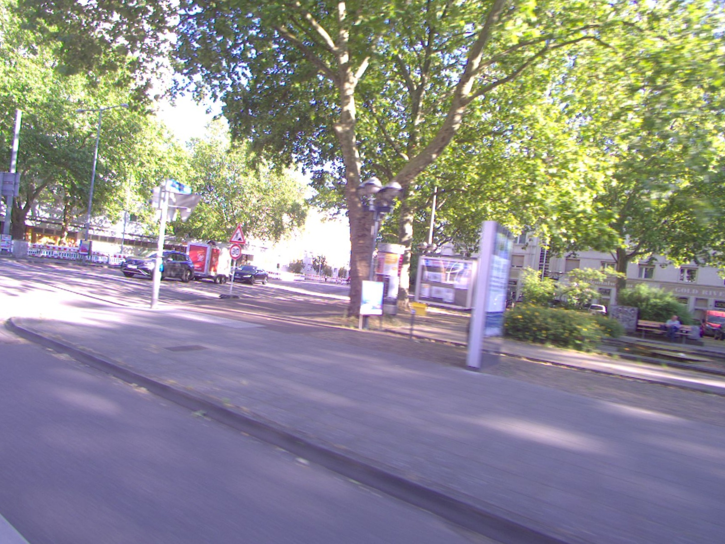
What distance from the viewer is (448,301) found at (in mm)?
10286

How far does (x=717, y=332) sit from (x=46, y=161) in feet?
193

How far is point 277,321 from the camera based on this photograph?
38.3ft

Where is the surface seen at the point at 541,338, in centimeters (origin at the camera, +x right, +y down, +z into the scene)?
(492, 178, 1242)

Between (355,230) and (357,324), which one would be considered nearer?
(357,324)

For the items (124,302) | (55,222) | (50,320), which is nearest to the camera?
(50,320)

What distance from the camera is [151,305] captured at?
1165cm

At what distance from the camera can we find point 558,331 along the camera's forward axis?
12265mm

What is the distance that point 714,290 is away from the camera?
4833 cm

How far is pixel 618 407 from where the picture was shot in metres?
6.11

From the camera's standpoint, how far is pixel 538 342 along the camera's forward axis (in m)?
12.3

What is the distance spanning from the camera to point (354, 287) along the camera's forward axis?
14.1m

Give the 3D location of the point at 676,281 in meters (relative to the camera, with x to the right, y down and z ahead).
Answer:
(34.56, 1.03, 50.11)

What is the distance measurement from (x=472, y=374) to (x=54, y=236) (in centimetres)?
6043

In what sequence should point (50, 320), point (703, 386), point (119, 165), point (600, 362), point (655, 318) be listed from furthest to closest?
point (119, 165), point (655, 318), point (600, 362), point (703, 386), point (50, 320)

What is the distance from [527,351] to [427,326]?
15.5ft

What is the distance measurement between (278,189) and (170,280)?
32418mm

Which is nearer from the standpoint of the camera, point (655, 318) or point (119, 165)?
point (655, 318)

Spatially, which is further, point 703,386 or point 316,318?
point 316,318

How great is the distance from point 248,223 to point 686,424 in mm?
59438

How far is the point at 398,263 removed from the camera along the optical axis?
1804 centimetres

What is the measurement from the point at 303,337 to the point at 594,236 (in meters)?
13.5

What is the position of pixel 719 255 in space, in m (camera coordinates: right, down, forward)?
(30.58, -1.37, 39.18)
